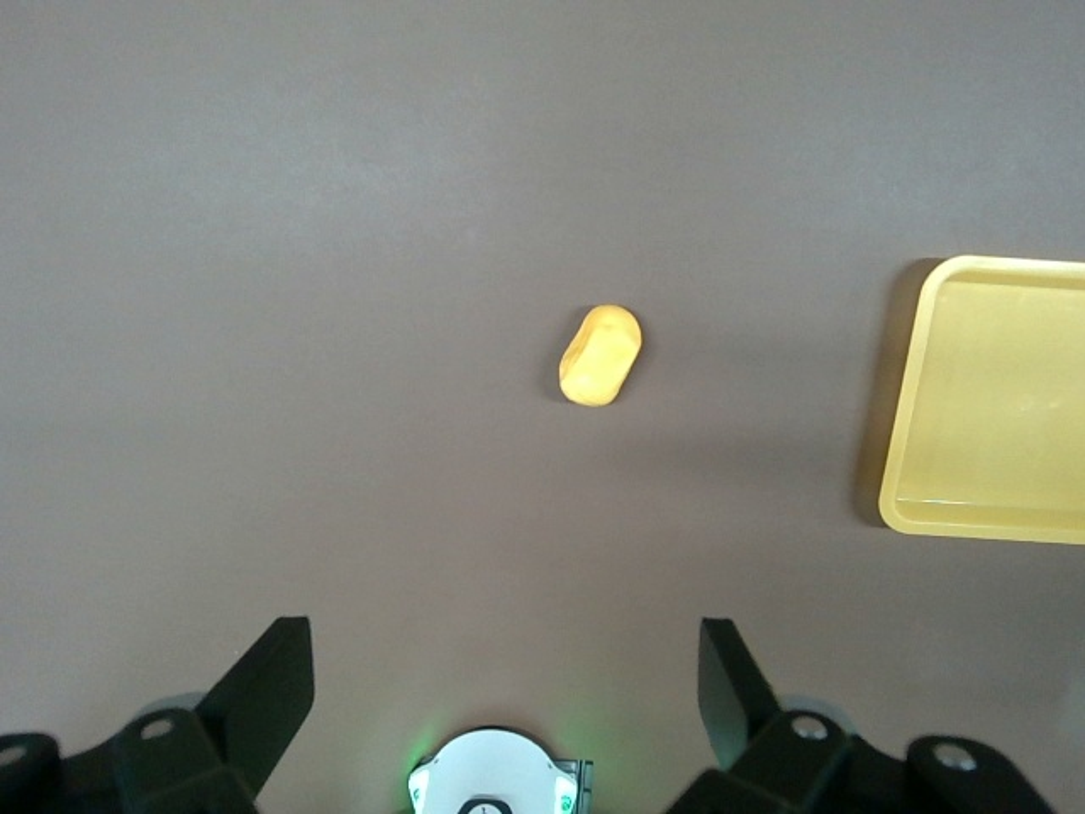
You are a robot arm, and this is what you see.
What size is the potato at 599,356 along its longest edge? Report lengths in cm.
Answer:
about 9.9 cm
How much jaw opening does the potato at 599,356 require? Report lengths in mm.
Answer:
about 62 mm
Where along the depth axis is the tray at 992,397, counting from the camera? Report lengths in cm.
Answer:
about 62.0 cm
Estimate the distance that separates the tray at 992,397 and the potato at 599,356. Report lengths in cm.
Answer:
about 38.1 cm
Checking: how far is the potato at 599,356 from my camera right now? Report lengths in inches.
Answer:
about 23.2 in
